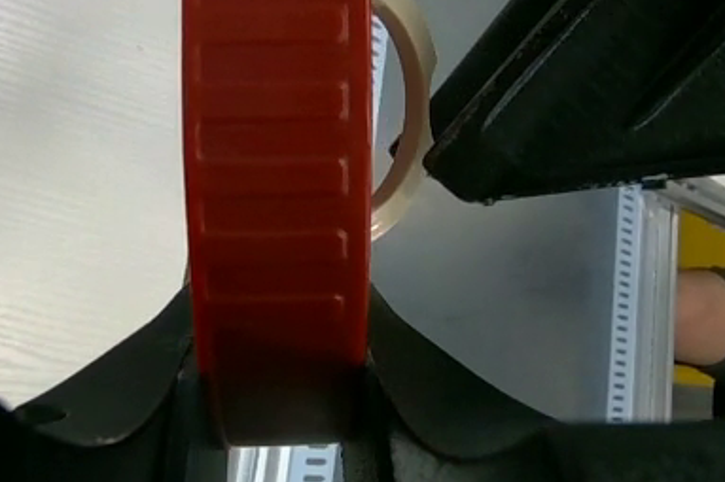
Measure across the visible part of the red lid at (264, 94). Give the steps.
True span ≈ 1.9 cm
Edge pixels: (184, 94), (370, 94)
Apparent span = 370 - 184 = 186 px
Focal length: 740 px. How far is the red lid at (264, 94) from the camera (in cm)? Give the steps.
Distance from the camera = focal length × true span / apparent span = 740 × 1.9 / 186 = 7.6 cm
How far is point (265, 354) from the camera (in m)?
0.084
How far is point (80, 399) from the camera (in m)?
0.078
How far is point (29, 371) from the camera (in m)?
0.388
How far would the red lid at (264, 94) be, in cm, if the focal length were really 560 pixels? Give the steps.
Distance from the camera = focal length × true span / apparent span = 560 × 1.9 / 186 = 5.7 cm
